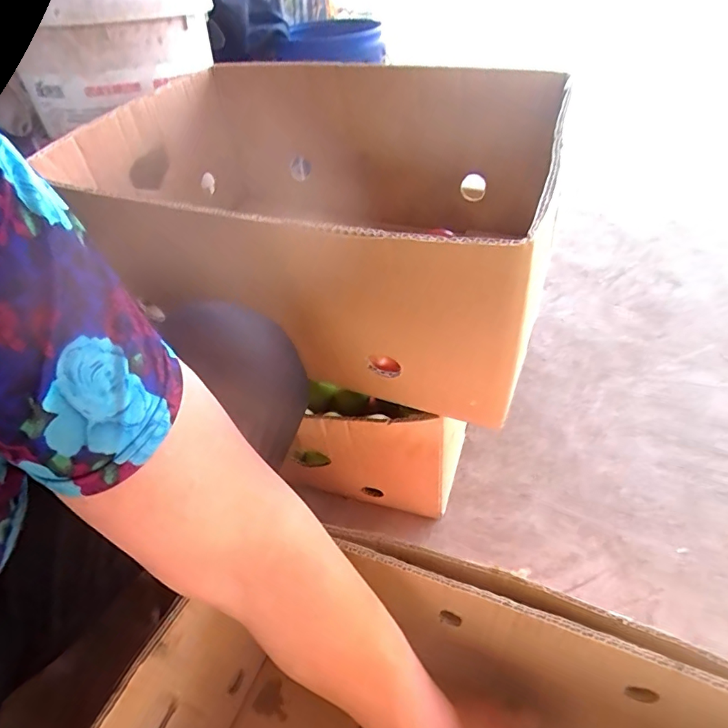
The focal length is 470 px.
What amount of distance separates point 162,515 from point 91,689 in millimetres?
353

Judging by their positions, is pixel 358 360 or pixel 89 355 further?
pixel 358 360

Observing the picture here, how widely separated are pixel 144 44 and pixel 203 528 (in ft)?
2.258

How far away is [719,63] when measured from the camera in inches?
22.29

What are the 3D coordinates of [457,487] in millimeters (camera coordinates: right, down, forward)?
(131, 172, 659)

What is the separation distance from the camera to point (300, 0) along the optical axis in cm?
167.2

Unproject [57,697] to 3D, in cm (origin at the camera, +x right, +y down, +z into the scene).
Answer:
(-27.6, 30.0, 42.5)

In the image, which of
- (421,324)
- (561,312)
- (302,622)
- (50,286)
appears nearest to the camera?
(50,286)

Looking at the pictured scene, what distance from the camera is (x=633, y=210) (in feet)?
3.484

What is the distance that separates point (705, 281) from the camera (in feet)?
2.956

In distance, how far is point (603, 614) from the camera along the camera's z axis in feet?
1.095

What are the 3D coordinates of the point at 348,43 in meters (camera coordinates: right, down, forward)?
(-0.041, -0.820, 1.206)

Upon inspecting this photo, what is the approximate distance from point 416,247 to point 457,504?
433mm

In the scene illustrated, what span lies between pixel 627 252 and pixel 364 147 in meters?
0.651

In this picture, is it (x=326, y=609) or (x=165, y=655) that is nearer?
(x=326, y=609)

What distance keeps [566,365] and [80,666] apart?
0.757 m

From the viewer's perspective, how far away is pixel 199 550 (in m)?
0.232

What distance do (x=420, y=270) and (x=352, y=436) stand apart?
222 mm

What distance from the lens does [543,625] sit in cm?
33.1

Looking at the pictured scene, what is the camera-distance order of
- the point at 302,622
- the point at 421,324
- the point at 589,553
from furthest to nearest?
the point at 589,553
the point at 421,324
the point at 302,622

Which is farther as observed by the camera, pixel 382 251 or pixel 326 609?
pixel 382 251

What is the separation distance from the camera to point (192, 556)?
233 millimetres

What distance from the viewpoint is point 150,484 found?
0.211 metres
